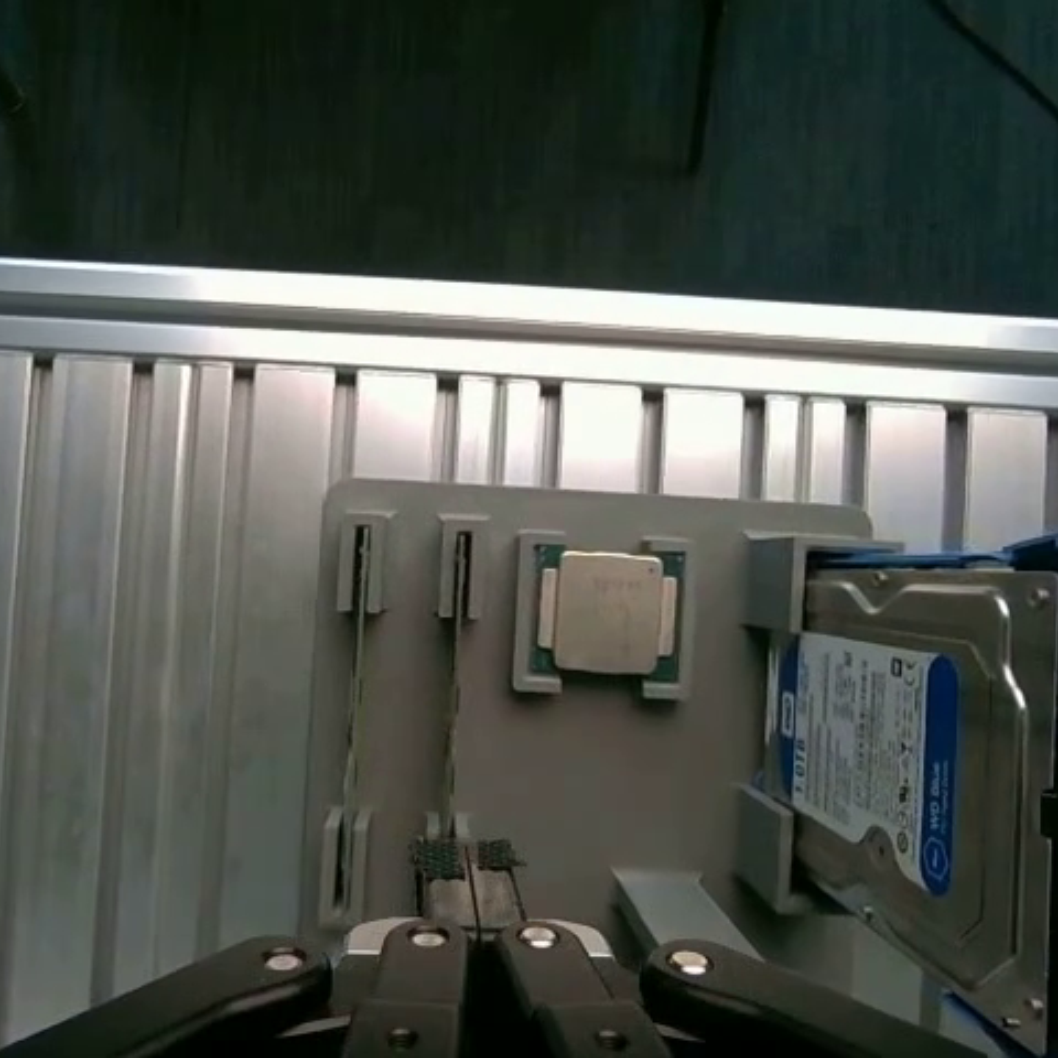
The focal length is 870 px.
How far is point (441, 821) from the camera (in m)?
0.313
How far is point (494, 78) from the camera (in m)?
1.202
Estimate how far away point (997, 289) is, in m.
1.192
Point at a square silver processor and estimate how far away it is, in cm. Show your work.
Location: (607, 594)
Edges: (608, 554), (608, 673)
Apparent size = 673 - 554 = 119 px
True size ≈ 4.3 cm
Distance from the camera = focal length × true size / apparent size = 870 × 4.3 / 119 = 31.4 cm
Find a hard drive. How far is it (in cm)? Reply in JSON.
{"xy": [911, 748], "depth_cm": 22.5}
